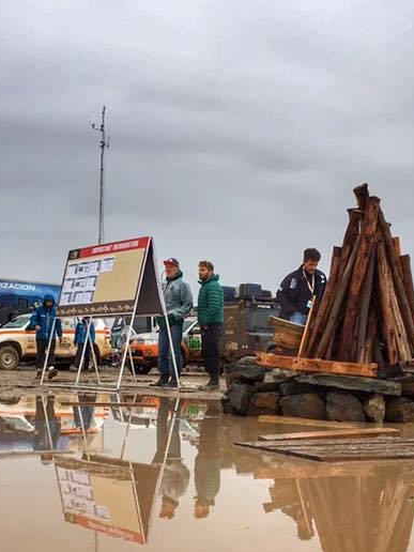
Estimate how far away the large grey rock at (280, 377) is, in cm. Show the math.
Opposite edges: (264, 374), (297, 374)
True size ≈ 33.4 cm
Size in pixels = 297 − 264 = 33 px
Focal length ≈ 840 px
Distance from the camera = focal length × true size / size in pixels = 840 × 33.4 / 33 = 850.2 cm
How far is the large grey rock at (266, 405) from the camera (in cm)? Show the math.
Opposite edges: (249, 403), (279, 403)
True size ≈ 31.0 cm
Size in pixels = 279 − 249 = 30 px
Distance from the camera = focal length × true size / size in pixels = 840 × 31.0 / 30 = 868.0 cm
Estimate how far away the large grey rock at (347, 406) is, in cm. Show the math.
Opposite edges: (325, 407), (363, 407)
True size ≈ 36.7 cm
Size in pixels = 363 − 325 = 38 px
Distance from the camera = focal length × true size / size in pixels = 840 × 36.7 / 38 = 811.3 cm
